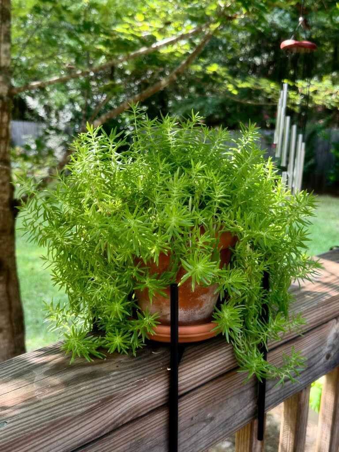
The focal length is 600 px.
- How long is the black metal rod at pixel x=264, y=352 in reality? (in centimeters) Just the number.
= 31.0
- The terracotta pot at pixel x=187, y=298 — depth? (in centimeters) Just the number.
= 98.2
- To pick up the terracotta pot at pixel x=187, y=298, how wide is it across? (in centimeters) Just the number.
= 18.3
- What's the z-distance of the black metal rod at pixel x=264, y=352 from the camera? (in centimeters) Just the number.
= 103.6
